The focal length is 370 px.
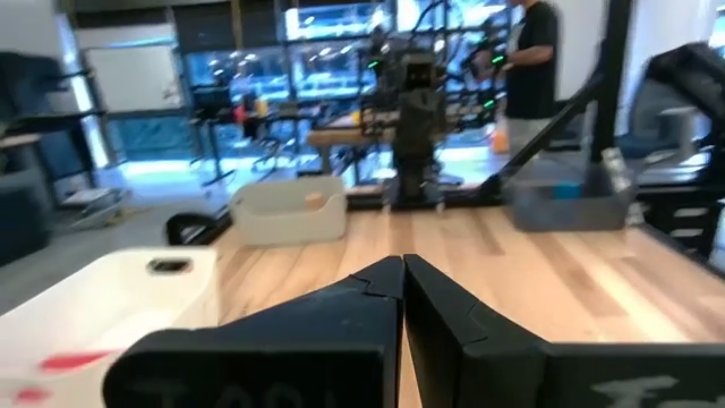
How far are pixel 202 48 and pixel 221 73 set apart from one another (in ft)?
1.078

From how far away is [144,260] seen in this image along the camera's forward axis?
0.435m

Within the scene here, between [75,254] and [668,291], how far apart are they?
3.366 meters

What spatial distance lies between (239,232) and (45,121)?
384.5 cm

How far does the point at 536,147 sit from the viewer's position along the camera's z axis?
0.697 meters

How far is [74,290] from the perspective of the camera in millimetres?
376

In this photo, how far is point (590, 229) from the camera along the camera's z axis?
60.3cm

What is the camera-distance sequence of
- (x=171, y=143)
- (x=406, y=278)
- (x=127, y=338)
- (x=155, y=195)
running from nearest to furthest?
1. (x=406, y=278)
2. (x=127, y=338)
3. (x=155, y=195)
4. (x=171, y=143)

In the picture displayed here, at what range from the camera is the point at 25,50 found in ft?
11.102

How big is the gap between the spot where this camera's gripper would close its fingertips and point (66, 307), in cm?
41.3

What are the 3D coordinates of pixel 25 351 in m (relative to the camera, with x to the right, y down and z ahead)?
(-0.305, 0.128, 0.326)

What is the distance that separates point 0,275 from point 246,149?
210.4cm

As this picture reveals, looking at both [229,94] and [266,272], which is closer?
[266,272]

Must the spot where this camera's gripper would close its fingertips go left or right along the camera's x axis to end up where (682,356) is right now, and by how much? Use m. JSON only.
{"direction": "right", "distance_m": 0.020}

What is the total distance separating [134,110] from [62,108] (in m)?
0.597

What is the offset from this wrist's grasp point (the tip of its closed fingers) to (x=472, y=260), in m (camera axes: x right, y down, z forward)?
(0.145, 0.057, 0.425)

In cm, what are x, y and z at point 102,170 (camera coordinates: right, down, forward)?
(-278.8, -39.7, 384.4)

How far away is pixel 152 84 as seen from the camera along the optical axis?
12.594 feet

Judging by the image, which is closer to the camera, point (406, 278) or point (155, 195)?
point (406, 278)

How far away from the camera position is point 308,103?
3673mm

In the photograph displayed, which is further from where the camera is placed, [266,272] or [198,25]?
[198,25]

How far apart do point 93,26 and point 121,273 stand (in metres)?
4.581

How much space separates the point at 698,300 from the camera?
0.407 metres

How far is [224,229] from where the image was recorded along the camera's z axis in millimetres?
708

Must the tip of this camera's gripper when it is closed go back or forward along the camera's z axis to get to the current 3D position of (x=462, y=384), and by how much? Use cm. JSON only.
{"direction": "back", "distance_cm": 5.2}

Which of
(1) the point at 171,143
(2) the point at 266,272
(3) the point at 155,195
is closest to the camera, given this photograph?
(2) the point at 266,272

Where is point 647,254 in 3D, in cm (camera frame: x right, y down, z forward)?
(39.9, 6.6, 51.6)
